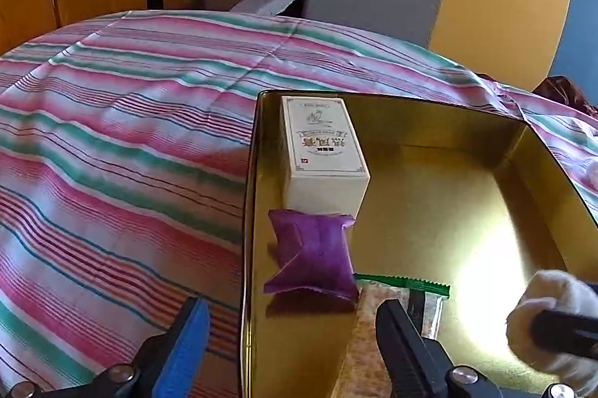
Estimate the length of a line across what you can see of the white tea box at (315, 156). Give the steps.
True span ≈ 5.2 cm
Edge pixels: (286, 157), (363, 155)
Span in pixels = √((363 - 286)² + (157 - 155)²) = 77 px
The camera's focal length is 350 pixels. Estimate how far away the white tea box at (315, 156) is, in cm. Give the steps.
Depth = focal length × true span / span in pixels = 350 × 5.2 / 77 = 23.6 cm
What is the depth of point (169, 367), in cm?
7.8
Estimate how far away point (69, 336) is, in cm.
17.7
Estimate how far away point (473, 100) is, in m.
0.412
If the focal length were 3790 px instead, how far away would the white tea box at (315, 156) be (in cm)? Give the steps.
Depth = focal length × true span / span in pixels = 3790 × 5.2 / 77 = 255.9 cm
